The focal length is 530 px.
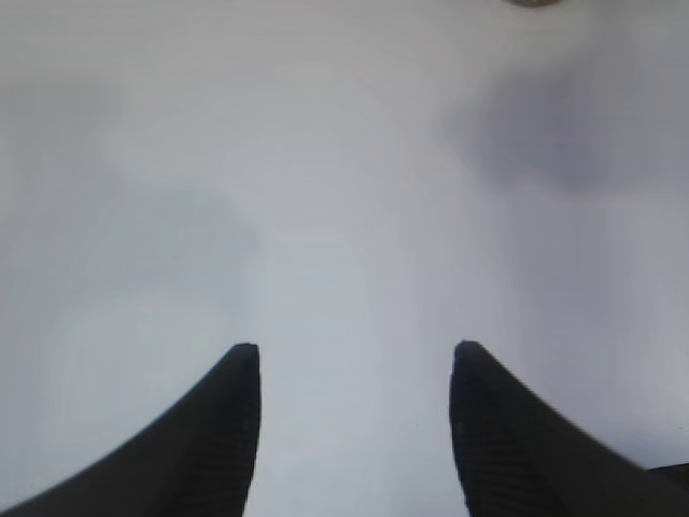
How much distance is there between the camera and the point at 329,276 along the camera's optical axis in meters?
0.336

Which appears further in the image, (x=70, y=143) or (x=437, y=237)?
(x=70, y=143)

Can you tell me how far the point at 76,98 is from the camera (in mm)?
365

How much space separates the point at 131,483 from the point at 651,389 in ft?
1.053

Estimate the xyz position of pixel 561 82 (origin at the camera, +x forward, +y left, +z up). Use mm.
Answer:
(325, -132, 96)

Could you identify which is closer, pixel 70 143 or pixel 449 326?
pixel 449 326

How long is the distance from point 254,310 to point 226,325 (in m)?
0.021

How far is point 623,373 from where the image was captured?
0.312 meters

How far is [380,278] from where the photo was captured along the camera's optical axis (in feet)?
1.089

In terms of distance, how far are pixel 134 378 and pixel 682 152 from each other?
366 millimetres

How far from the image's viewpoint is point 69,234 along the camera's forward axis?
360 mm

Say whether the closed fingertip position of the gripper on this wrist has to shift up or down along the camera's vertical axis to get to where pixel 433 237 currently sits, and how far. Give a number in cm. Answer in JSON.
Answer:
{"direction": "up", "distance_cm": 3.4}

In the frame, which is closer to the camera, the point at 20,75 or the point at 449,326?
the point at 449,326

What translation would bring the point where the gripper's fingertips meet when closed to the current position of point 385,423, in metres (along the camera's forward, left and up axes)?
(0.206, -0.023, -0.081)

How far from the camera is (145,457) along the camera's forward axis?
0.247ft

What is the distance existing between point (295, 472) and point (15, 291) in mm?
224

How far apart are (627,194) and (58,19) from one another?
1.281 feet

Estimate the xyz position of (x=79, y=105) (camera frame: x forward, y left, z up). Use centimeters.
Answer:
(36.5, 18.2, 9.3)

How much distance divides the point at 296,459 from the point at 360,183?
17.7 centimetres

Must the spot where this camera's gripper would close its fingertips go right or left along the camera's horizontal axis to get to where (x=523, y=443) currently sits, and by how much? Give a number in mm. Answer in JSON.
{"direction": "right", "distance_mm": 24}

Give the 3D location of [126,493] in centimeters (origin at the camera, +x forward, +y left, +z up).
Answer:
(6.6, 2.7, -3.1)

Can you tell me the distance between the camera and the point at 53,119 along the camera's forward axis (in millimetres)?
367

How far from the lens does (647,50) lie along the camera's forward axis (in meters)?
0.320

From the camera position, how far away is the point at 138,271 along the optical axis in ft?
1.156

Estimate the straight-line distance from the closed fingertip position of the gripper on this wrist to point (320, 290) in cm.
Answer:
21.7
